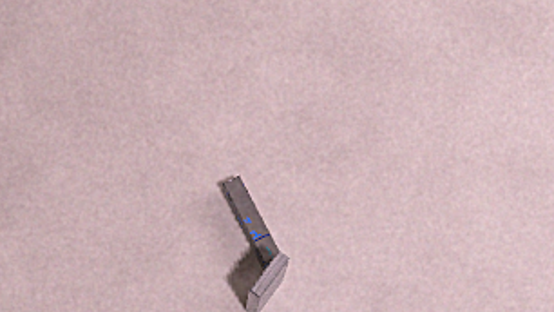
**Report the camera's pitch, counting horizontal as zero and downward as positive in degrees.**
around 69°

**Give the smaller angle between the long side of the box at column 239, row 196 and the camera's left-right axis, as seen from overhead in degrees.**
around 62°

